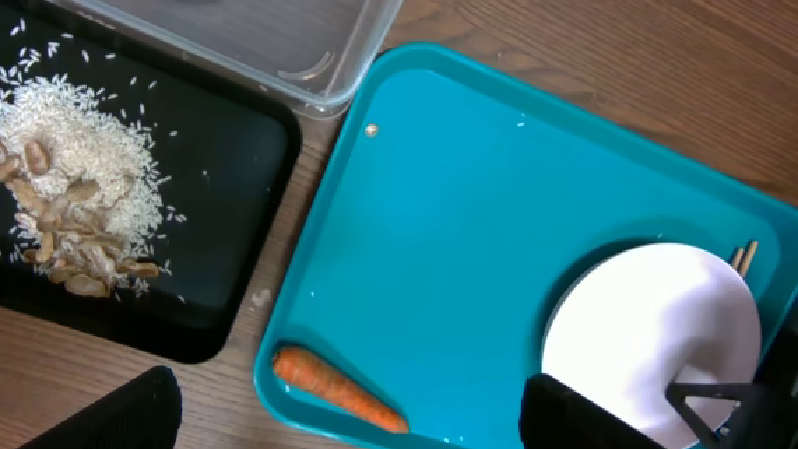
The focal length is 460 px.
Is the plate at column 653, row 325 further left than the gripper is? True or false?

false

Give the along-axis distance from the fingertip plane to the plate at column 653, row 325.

9.3 inches

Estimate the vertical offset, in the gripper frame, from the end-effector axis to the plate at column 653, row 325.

down by 6.5 inches

